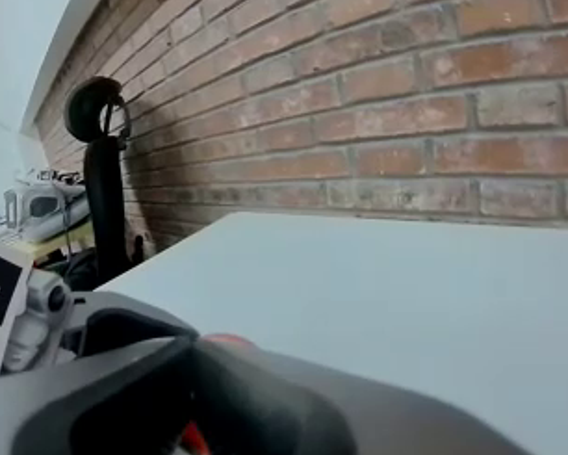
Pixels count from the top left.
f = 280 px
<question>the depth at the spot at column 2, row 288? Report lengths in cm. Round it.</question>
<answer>10cm from the camera.</answer>
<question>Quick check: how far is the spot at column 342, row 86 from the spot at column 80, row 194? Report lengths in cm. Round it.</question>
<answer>Just about 99cm.</answer>
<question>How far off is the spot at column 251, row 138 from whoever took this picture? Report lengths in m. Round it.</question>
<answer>About 0.54m.</answer>
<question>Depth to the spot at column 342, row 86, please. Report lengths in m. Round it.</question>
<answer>Maybe 0.41m.</answer>
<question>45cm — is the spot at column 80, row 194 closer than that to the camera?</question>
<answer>No</answer>
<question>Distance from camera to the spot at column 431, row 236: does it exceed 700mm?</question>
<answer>No</answer>
